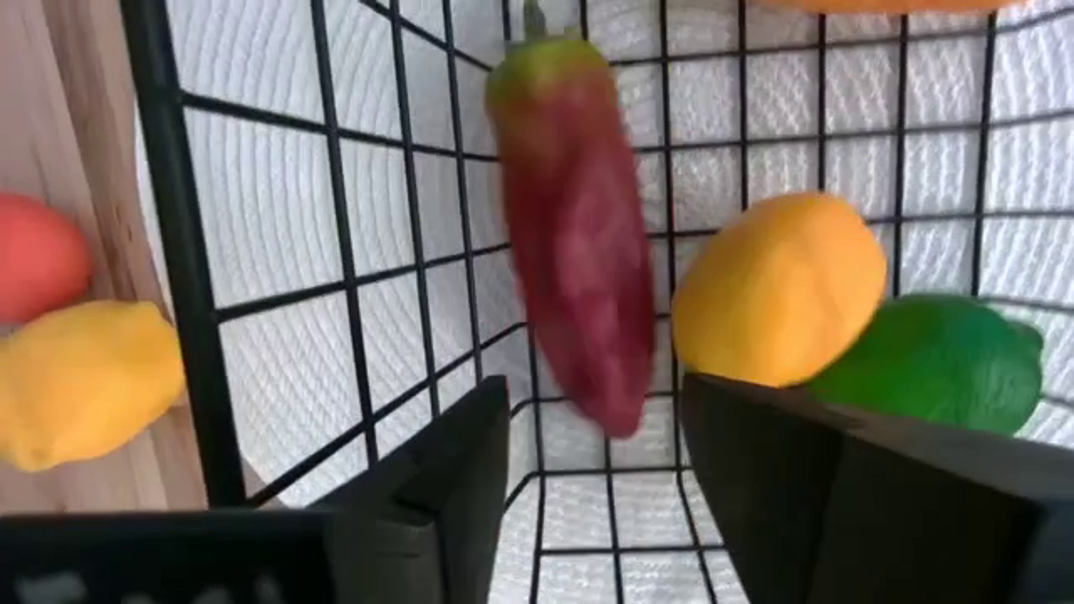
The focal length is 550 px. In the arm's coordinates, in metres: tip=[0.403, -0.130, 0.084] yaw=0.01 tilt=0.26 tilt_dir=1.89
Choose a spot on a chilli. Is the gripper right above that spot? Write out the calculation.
Chilli: at (579, 252)
Going straight down, the gripper lands at: (598, 348)
Error right in the image ≈ -0.006 m
Error up in the image ≈ 0.028 m
Image right, in the arm's axes = (cos(yaw), sin(yaw)) = (cos(0.01), sin(0.01)) = (1.000, 0.010)
Image up, in the arm's axes = (-sin(yaw), cos(yaw)) = (-0.010, 1.000)
Move = error right × image right + error up × image up = -0.006 × (1.000, 0.010) + 0.028 × (-0.010, 1.000) = (-0.006, 0.028) m
Target = tip + move = (0.403, -0.130) + (-0.006, 0.028) = (0.397, -0.102) m
Length of the move = √((-0.006)² + 0.028²) = 0.029 m
Lined up (within 0.02 m)? 0.029 ≥ 0.02, so no
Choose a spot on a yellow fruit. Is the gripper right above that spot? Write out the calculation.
Yellow fruit: at (776, 286)
Going straight down, the gripper lands at: (598, 348)
Error right in the image ≈ 0.047 m
Error up in the image ≈ 0.019 m
Image right, in the arm's axes = (cos(yaw), sin(yaw)) = (cos(0.01), sin(0.01)) = (1.000, 0.010)
Image up, in the arm's axes = (-sin(yaw), cos(yaw)) = (-0.010, 1.000)
Move = error right × image right + error up × image up = 0.047 × (1.000, 0.010) + 0.019 × (-0.010, 1.000) = (0.047, 0.019) m
Target = tip + move = (0.403, -0.130) + (0.047, 0.019) = (0.450, -0.111) m
Length of the move = √(0.047² + 0.019²) = 0.051 m
Lined up (within 0.02 m)? 0.051 ≥ 0.02, so no
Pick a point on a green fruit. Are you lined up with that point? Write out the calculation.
Green fruit: at (940, 359)
Going straight down, the gripper lands at: (598, 348)
Error right in the image ≈ 0.095 m
Error up in the image ≈ -0.002 m
Image right, in the arm's axes = (cos(yaw), sin(yaw)) = (cos(0.01), sin(0.01)) = (1.000, 0.010)
Image up, in the arm's axes = (-sin(yaw), cos(yaw)) = (-0.010, 1.000)
Move = error right × image right + error up × image up = 0.095 × (1.000, 0.010) + (-0.002) × (-0.010, 1.000) = (0.095, -0.001) m
Target = tip + move = (0.403, -0.130) + (0.095, -0.001) = (0.498, -0.131) m
Length of the move = √(0.095² + (-0.001)²) = 0.095 m
Lined up (within 0.02 m)? 0.095 ≥ 0.02, so no
